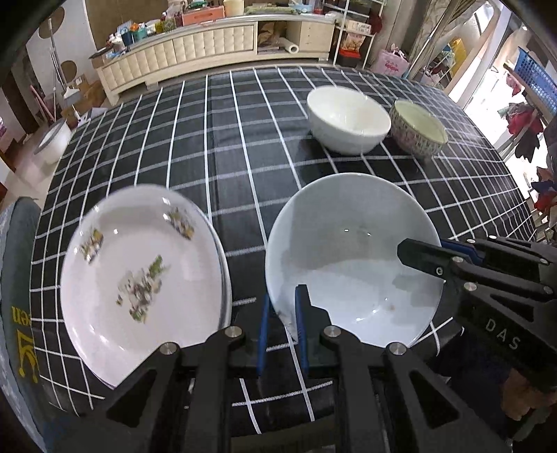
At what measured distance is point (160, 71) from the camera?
95.5 cm

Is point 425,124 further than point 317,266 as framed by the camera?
Yes

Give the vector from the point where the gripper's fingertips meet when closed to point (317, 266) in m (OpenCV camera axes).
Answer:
(0.025, -0.013, 0.011)

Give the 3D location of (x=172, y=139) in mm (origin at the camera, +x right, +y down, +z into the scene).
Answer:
(-155, -136, 256)

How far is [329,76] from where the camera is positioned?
14.22 inches

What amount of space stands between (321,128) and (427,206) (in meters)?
0.175

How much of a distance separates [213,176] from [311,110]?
135 mm

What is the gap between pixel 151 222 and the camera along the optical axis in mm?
171

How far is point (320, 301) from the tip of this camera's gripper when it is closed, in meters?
0.030

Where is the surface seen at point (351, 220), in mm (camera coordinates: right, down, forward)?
(49, -9, 143)

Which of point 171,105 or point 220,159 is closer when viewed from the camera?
point 220,159

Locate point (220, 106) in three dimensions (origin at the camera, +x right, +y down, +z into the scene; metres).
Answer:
(-0.096, -0.204, 0.290)

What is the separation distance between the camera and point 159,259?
0.542ft

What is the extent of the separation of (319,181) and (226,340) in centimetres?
10.0

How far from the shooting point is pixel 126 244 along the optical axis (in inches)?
6.56

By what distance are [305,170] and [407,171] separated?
6.14 inches

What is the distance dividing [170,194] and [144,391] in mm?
151

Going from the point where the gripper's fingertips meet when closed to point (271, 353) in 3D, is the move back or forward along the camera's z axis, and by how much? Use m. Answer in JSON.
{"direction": "forward", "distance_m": 0.031}

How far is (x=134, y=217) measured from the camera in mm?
168

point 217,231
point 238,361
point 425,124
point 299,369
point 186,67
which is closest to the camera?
point 238,361

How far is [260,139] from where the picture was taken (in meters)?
0.260

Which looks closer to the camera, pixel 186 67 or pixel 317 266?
pixel 317 266

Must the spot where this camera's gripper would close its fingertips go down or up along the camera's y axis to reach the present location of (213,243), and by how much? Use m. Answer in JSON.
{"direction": "up", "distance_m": 0.028}

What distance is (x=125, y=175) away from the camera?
0.228 metres

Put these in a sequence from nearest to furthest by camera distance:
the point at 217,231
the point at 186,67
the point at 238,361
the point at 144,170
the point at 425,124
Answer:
the point at 238,361
the point at 217,231
the point at 144,170
the point at 425,124
the point at 186,67

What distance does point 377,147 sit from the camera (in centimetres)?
27.4
